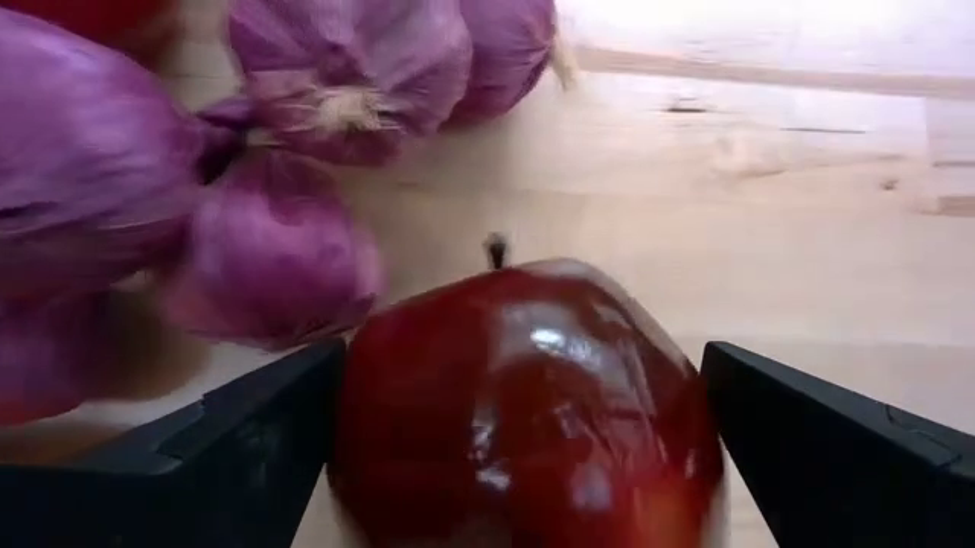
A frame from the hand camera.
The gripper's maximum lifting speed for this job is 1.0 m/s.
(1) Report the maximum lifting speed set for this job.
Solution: 1.0 m/s
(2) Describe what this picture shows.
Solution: A glossy dark red apple sits between two black gripper fingers above a light wooden surface, with a bunch of purple onions or shallots to the left.
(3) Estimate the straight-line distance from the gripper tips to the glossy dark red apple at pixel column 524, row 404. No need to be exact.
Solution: Roughly 0.03 meters
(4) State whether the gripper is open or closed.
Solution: The gripper is open, with its fingers spread around an object.
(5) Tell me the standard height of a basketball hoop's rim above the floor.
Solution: A standard basketball rim is 10 feet, or about 3.05 metres, above the floor.
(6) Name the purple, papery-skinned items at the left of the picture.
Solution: Onions or shallots
